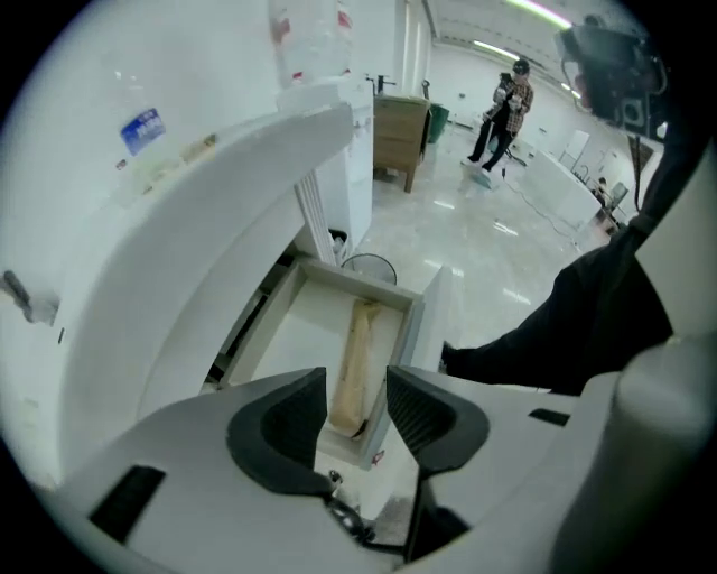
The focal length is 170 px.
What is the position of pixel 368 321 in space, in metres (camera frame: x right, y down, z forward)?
(0.016, 0.065, 0.303)

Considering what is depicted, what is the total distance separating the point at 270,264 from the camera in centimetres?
19.8

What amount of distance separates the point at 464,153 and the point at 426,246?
2802 mm

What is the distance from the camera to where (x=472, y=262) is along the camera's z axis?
105.2cm

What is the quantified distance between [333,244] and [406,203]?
897 millimetres

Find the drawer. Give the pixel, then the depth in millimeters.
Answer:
(417,320), 229 millimeters

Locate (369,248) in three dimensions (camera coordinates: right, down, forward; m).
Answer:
(0.065, -0.250, 1.107)

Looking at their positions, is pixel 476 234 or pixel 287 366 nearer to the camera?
pixel 287 366

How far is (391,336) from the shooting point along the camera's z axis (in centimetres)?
29.3

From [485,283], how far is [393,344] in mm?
1045

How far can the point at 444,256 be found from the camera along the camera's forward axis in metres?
1.078

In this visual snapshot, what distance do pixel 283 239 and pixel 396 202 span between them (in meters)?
1.401

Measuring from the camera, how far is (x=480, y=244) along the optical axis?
3.746 ft

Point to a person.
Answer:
(504, 107)

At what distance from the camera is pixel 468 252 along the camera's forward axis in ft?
3.603

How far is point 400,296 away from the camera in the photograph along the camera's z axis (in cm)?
27.5

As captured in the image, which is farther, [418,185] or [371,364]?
[418,185]

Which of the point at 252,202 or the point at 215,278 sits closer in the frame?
the point at 252,202

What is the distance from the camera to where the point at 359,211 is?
906 mm
